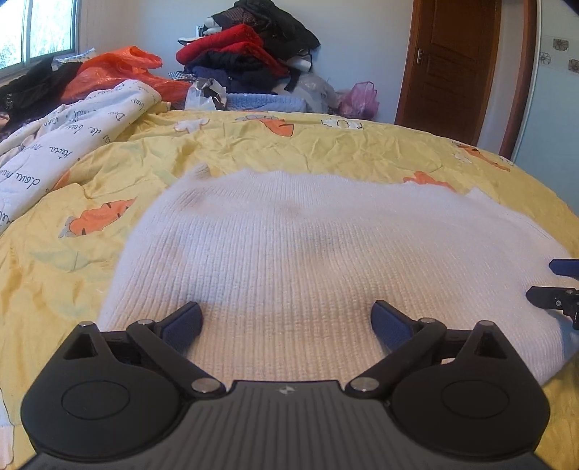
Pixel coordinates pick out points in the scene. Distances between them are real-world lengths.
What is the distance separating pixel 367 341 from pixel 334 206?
13.8 cm

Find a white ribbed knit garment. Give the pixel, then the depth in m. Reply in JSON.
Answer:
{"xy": [297, 249], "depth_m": 0.179}

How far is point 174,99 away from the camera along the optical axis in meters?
0.661

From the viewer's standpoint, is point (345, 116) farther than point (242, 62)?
Yes

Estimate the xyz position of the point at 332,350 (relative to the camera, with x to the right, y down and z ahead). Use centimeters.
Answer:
(2.3, 5.4, 12.5)

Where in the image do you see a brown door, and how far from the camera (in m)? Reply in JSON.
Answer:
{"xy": [456, 68], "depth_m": 1.657}

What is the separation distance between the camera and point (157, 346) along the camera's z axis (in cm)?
7.5

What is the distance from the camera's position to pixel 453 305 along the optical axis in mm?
144

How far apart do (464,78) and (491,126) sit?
50.9 centimetres

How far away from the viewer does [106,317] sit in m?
0.111

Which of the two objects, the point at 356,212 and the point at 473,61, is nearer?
the point at 356,212

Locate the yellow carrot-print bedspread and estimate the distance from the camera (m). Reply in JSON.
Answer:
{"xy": [325, 144], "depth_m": 0.433}

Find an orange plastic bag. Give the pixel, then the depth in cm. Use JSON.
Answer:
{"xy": [119, 68], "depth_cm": 59.5}

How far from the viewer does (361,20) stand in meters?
1.584

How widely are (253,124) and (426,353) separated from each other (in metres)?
0.455

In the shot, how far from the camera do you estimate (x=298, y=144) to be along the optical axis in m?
0.419

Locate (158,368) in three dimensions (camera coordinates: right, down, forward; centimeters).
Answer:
(-3.7, 3.7, 6.7)

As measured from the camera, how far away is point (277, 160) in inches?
14.37

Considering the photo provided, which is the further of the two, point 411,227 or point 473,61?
point 473,61

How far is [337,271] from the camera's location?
164 mm

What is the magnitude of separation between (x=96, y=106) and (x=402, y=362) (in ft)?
1.961
